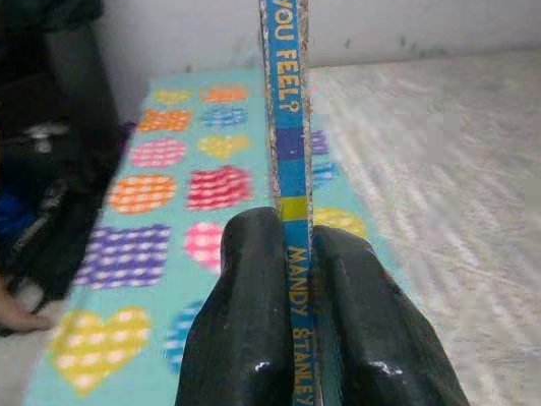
Could you check if pixel (x=59, y=98) is closer to the camera than 20 inches? (yes/no)
no
Could you check if pixel (x=117, y=280) is closer to the camera than 14 inches? (yes/no)
no
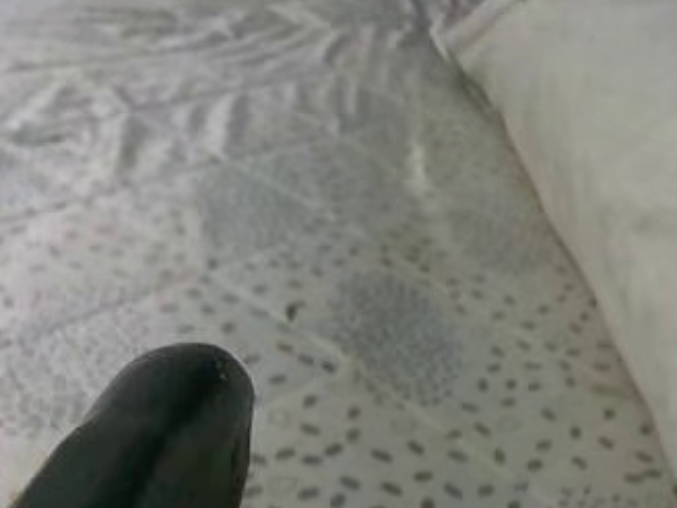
Could you check if pixel (x=364, y=372) is closer to the camera than 10 inches? (yes/no)
no
Could you check if pixel (x=314, y=449) is closer to the camera than 21 inches? (yes/no)
yes
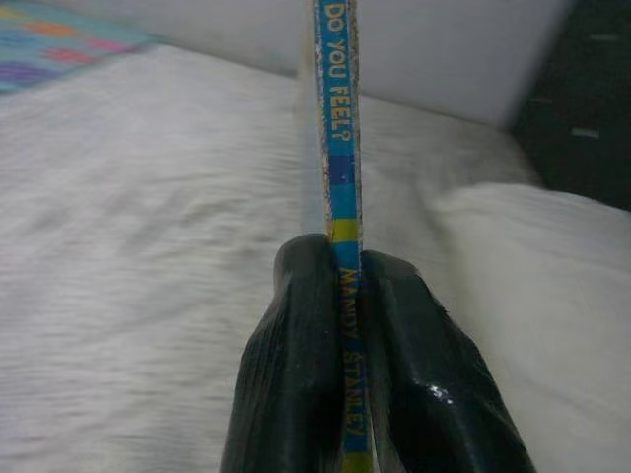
Could you check if pixel (x=133, y=282) is closer to the camera than 29 inches? (yes/no)
yes
Could you check if pixel (x=126, y=326) is closer to the camera than 8 inches? (yes/no)
no
